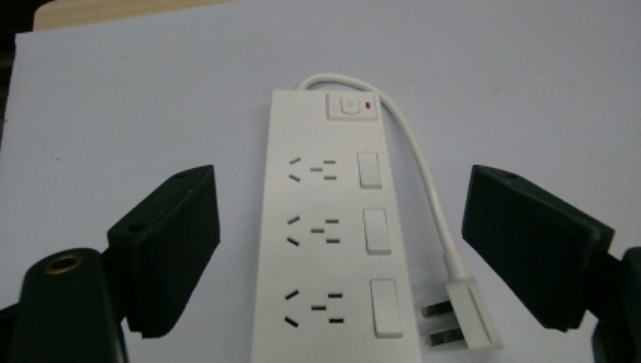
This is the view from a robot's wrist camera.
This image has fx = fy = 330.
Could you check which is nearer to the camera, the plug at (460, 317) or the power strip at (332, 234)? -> the plug
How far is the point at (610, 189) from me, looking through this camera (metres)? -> 0.247m
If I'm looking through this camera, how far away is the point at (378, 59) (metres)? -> 0.323m
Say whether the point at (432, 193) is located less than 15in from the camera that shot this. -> yes
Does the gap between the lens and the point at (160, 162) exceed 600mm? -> no
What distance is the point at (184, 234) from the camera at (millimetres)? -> 80mm
